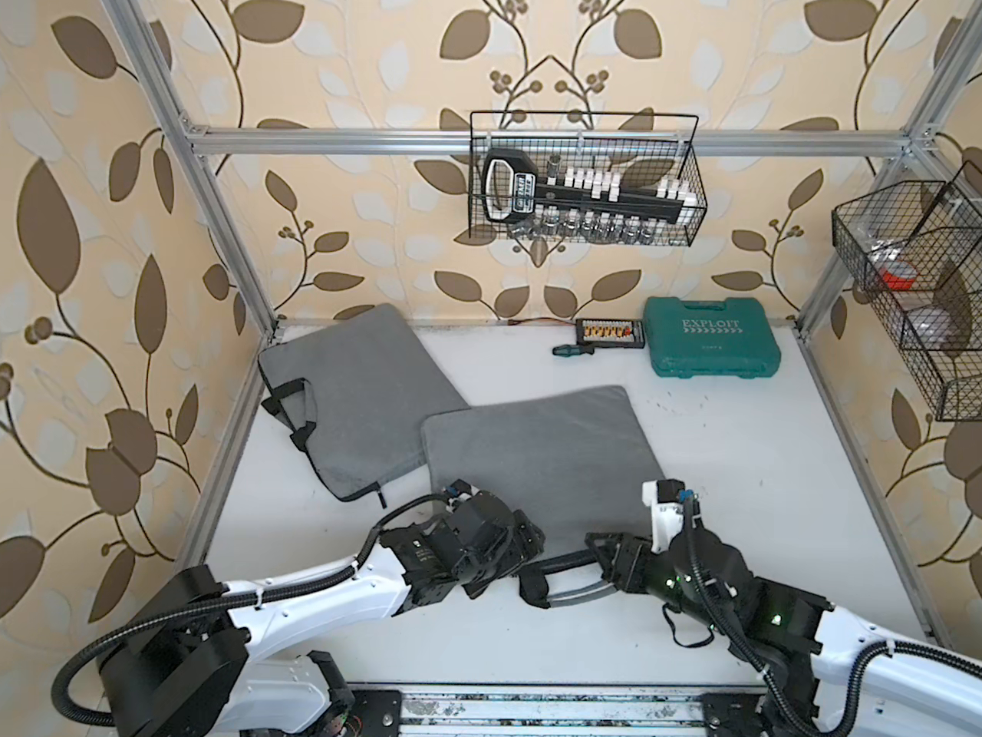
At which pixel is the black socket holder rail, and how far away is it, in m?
(513, 186), 0.858 m
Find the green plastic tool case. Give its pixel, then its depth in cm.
(687, 337), 114.2 cm
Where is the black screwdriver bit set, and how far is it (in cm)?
(623, 334), 119.0 cm
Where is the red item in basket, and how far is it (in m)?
(899, 275), 0.825 m
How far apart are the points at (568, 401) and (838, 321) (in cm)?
61.2
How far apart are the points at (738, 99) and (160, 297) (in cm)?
98.2
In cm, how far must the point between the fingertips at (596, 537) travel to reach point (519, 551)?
11.6
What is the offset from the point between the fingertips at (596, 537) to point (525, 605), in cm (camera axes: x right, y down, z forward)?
-9.6, 12.1, 6.8
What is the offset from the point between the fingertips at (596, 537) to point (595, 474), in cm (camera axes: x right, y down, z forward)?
2.7, -5.9, 16.9
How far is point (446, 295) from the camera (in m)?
1.215
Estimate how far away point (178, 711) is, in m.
0.410
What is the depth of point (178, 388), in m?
0.964
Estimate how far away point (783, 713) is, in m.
0.543
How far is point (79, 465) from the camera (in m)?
0.737
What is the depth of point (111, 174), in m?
0.792
